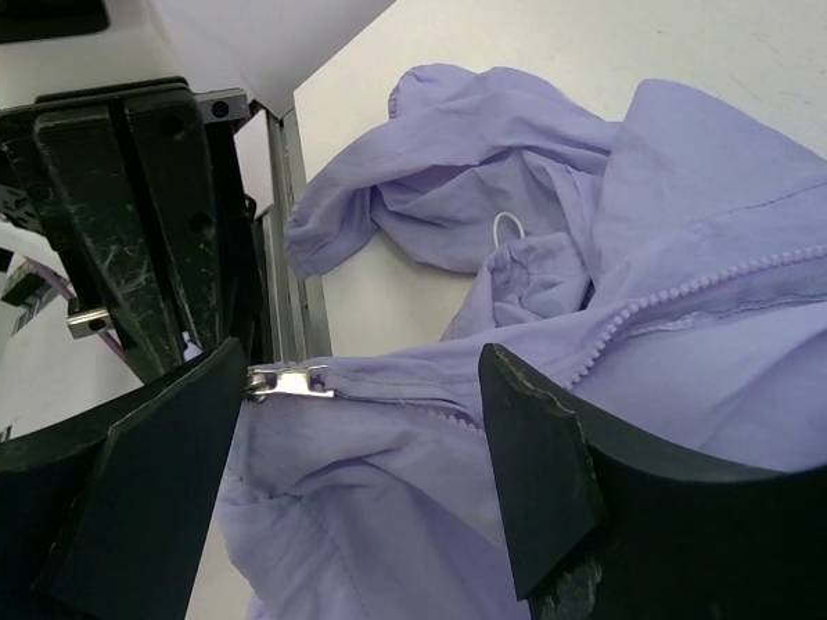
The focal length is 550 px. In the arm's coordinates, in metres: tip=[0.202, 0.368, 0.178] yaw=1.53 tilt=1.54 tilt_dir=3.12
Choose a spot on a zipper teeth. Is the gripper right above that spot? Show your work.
Zipper teeth: at (776, 260)
Going straight down, the gripper lands at: (411, 390)
Offset right in the picture ~ 0.108 m
Offset up in the picture ~ 0.047 m
Picture right, in the arm's axes = (cos(yaw), sin(yaw)) = (cos(1.53), sin(1.53)) = (0.041, 0.999)
Picture up, in the arm's axes = (-sin(yaw), cos(yaw)) = (-0.999, 0.041)
Move = offset right * picture right + offset up * picture up = 0.108 * (0.041, 0.999) + 0.047 * (-0.999, 0.041) = (-0.043, 0.110) m
Goal = tip + move = (0.202, 0.368) + (-0.043, 0.110) = (0.159, 0.478) m
Length of the move = sqrt((-0.043)**2 + 0.110**2) = 0.118 m
Lined up (within 0.02 m)? 0.118 >= 0.02, so no
